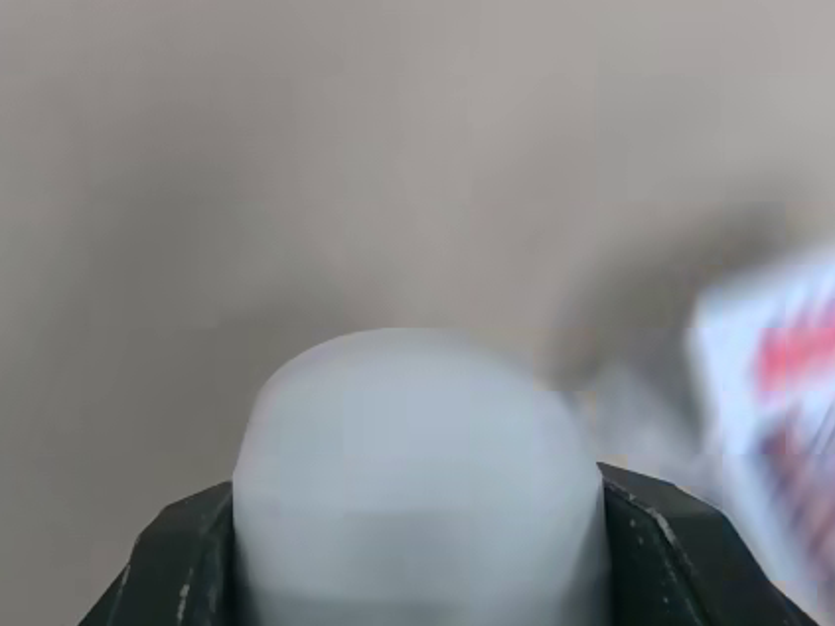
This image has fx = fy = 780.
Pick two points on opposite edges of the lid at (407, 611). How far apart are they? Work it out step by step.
Real size ≈ 3.8 cm
Opposite edges: (241, 617), (608, 605)
Size in pixels = √((608 − 241)² + (617 − 605)²) = 367 px
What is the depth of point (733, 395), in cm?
11.6
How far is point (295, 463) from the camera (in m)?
0.078
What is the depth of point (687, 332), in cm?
12.0
